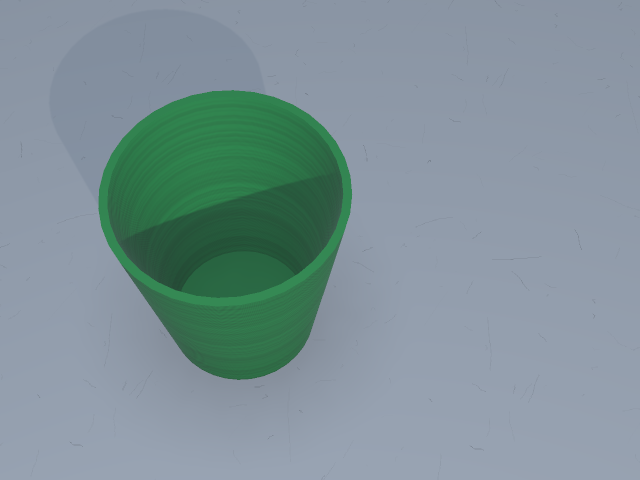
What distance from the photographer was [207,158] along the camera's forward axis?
15.45 inches

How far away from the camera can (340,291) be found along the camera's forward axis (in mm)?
437

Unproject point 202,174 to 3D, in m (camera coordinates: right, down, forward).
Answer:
(-0.045, -0.025, 0.398)

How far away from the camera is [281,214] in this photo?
1.359 feet

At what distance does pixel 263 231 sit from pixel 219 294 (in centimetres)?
3.2

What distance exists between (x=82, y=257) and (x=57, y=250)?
0.45 inches

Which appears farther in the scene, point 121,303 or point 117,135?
point 117,135

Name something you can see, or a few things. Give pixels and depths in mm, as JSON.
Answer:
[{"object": "cup", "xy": [229, 224], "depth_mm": 426}]

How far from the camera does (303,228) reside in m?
0.41

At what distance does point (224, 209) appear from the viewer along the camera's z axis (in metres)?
0.42

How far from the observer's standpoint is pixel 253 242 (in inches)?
17.17

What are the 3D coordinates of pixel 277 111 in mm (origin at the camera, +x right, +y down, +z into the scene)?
(-15, -45, 369)

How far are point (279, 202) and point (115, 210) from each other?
76 mm

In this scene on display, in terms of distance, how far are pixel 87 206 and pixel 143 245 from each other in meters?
0.08

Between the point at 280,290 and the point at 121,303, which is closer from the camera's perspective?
the point at 280,290

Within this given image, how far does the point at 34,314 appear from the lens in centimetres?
43.1

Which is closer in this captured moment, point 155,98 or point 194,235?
point 194,235

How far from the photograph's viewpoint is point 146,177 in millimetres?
377
